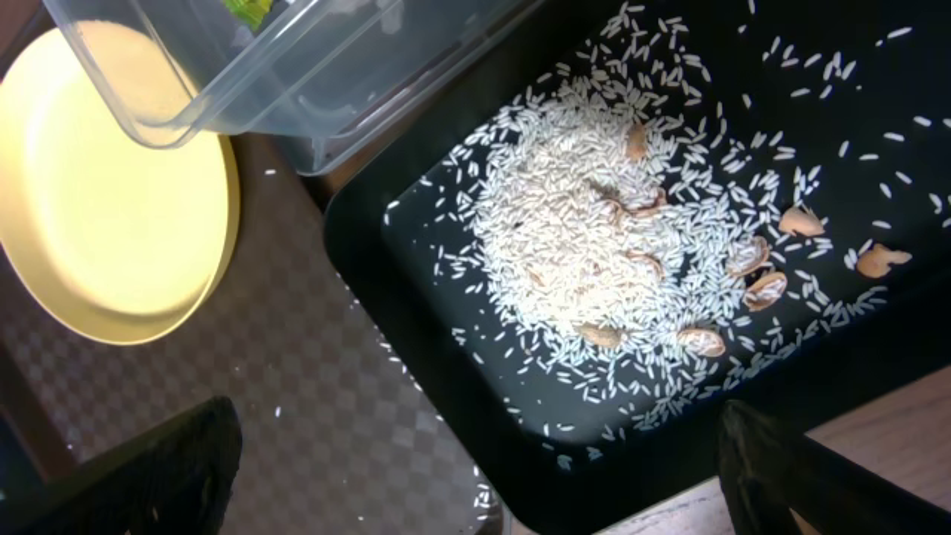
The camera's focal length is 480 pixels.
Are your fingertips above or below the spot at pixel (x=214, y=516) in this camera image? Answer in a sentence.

In the camera image, the fingertips are above the spot at pixel (x=214, y=516).

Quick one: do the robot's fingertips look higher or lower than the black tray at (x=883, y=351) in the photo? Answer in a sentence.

The robot's fingertips are lower in the photo.

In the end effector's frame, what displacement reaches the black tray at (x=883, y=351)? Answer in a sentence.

Go 0.157 m right, 0.035 m down and 0.082 m forward.

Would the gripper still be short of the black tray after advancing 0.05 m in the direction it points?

Yes.

